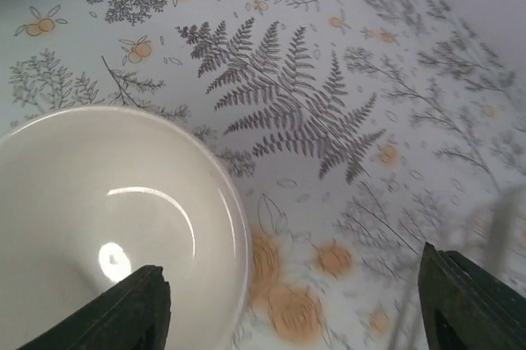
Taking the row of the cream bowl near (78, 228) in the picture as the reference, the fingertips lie below it.
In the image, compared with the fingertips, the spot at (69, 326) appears lower.
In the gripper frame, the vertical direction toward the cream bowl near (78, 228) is down.
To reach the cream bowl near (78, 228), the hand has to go left.
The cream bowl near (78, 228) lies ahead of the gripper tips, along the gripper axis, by 8.0 cm.
